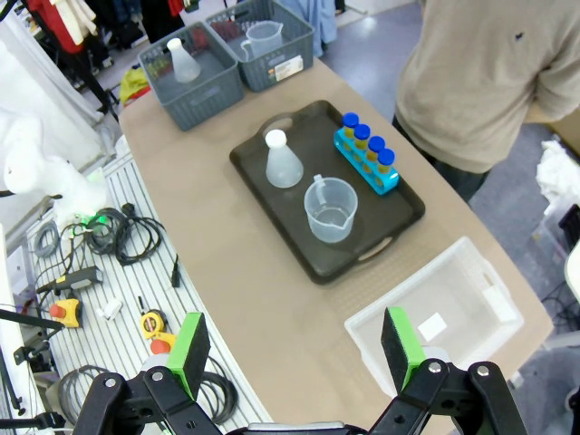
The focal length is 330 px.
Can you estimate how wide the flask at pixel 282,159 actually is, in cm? 6.2 cm.
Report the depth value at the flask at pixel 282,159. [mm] 656 mm.
